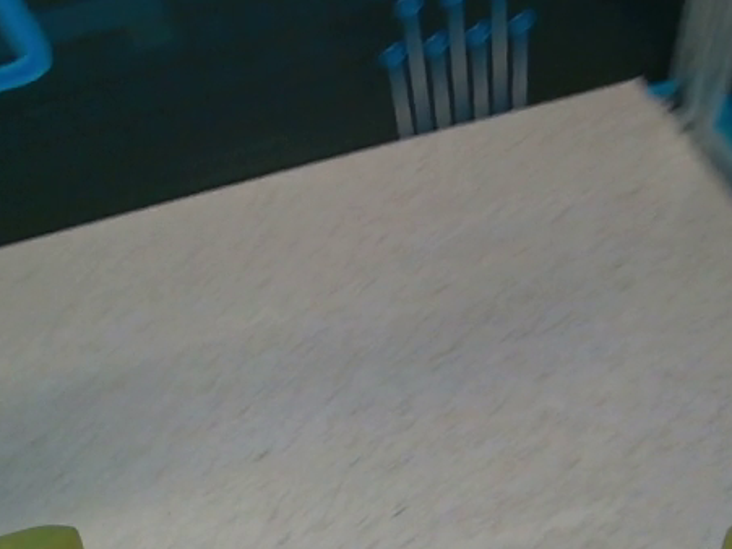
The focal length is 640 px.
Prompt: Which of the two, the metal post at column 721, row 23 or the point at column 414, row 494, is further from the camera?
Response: The metal post at column 721, row 23

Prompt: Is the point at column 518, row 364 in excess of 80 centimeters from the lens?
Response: No

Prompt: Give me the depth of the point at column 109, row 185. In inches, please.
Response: 23.2 inches

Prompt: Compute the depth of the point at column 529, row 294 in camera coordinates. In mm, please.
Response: 471 millimeters

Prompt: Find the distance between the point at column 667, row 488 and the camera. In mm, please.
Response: 363 millimeters

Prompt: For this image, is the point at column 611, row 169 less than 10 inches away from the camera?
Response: No

